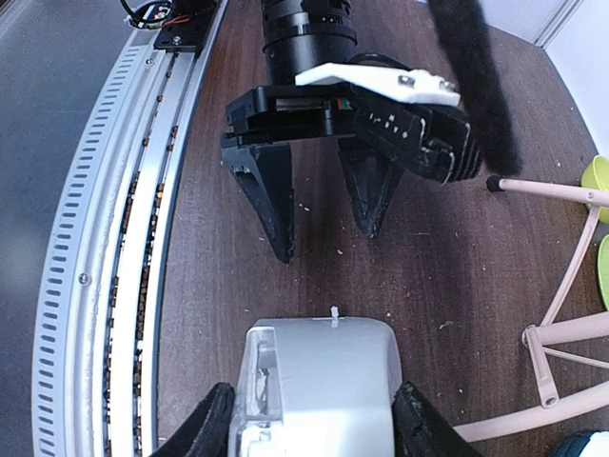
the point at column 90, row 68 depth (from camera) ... 329 mm
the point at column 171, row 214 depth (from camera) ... 282 mm
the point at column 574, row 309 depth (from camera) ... 310 mm
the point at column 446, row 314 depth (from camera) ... 286 mm
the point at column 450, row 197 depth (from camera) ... 335 mm
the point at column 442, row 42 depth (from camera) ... 455 mm
